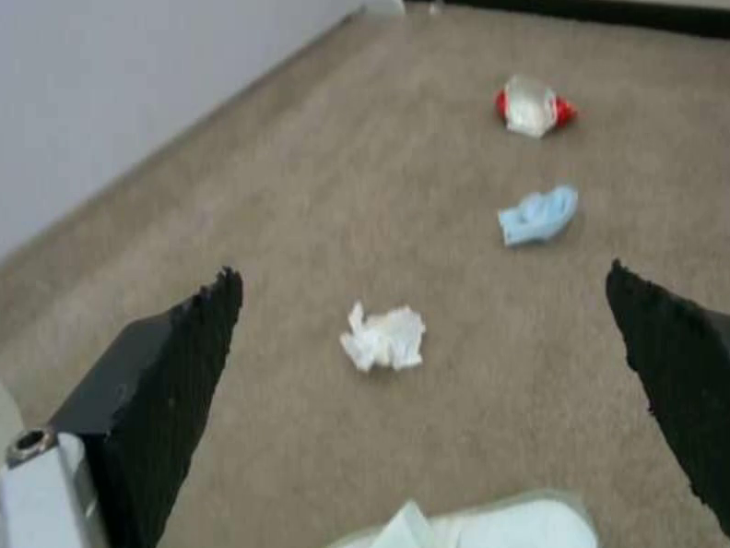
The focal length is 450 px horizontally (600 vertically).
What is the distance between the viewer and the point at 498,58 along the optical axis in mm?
1123

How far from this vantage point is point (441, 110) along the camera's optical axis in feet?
3.202

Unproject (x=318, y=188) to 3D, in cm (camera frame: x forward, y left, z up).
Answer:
(83.1, 8.3, 11.6)

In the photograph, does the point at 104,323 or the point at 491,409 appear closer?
the point at 491,409

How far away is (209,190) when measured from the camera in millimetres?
871

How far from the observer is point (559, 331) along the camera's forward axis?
0.561 meters

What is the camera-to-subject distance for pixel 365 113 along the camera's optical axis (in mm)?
1006

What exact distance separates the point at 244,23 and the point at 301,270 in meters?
0.609

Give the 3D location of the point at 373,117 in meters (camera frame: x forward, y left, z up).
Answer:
(0.990, -0.021, 0.255)

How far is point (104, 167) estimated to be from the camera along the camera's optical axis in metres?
0.872

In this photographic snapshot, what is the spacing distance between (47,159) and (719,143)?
118.1 cm

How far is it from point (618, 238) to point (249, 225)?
59.3cm

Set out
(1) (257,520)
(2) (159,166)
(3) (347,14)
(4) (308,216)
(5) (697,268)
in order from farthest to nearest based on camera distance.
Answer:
(3) (347,14)
(2) (159,166)
(4) (308,216)
(5) (697,268)
(1) (257,520)

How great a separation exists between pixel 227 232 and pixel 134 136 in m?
0.298

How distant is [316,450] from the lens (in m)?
0.499

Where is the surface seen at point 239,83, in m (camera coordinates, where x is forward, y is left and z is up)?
(1.095, 0.297, 0.338)

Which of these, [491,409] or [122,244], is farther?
[122,244]

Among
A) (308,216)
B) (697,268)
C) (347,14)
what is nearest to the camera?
(697,268)

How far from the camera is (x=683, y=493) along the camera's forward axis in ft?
1.364

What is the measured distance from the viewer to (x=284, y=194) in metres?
0.834

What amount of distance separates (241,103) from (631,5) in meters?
1.022

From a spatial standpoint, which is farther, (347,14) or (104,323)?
(347,14)

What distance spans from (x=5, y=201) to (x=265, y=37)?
61.6cm
